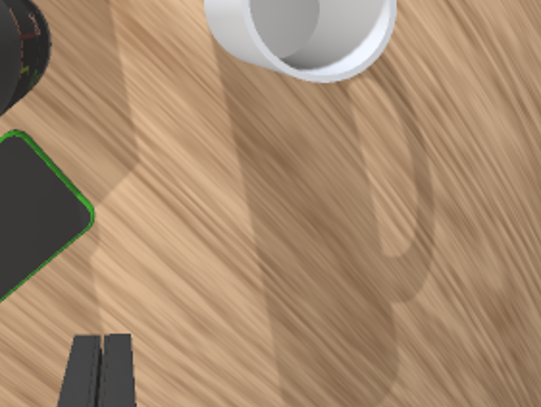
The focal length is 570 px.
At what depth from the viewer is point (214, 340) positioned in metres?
0.358

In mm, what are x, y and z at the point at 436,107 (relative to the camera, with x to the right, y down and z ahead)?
(105, -61, 347)

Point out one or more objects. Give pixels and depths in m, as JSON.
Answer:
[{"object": "mug", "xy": [309, 0], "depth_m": 0.303}]

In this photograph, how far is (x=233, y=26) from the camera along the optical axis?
0.237 meters

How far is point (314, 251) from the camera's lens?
1.167 feet

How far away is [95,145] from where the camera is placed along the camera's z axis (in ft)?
0.985

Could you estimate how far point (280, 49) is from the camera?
0.307 meters

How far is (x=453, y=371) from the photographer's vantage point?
42.2 centimetres

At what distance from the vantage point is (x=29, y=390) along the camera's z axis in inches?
13.18

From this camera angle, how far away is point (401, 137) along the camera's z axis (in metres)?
0.347
